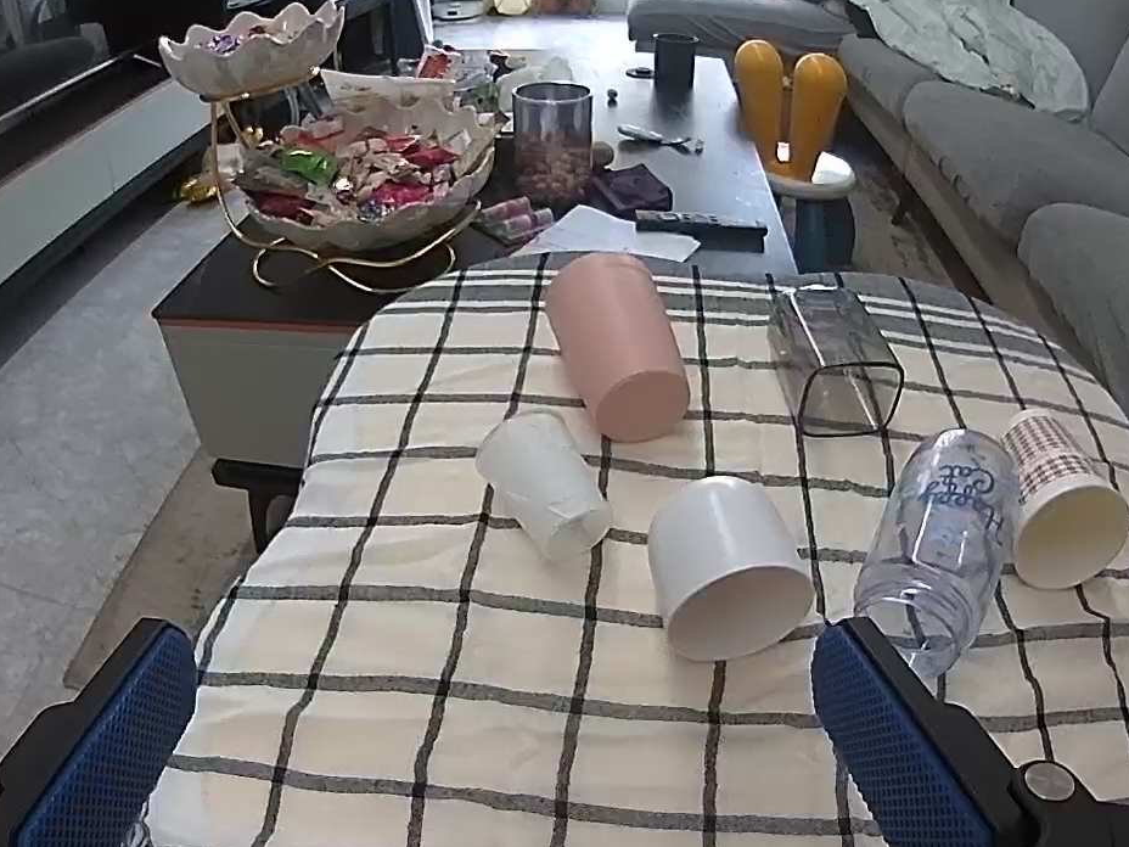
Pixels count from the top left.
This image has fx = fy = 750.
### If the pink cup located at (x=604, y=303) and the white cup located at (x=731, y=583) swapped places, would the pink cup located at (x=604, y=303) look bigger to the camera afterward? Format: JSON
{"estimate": "yes"}

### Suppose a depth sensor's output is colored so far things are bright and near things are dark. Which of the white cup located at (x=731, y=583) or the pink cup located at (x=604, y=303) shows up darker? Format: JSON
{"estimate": "the white cup"}

